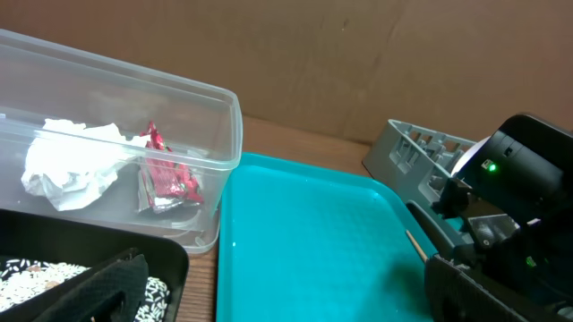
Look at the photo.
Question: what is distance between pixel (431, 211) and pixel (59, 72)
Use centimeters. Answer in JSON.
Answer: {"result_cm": 53.0}

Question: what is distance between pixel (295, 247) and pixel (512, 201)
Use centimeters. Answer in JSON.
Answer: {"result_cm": 21.4}

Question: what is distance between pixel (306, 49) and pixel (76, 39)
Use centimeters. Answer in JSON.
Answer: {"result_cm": 40.8}

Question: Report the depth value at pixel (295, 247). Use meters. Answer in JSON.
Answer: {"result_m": 0.340}

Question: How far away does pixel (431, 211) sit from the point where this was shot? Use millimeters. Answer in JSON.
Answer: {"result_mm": 436}

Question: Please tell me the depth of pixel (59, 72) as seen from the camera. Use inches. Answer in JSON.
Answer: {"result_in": 13.6}

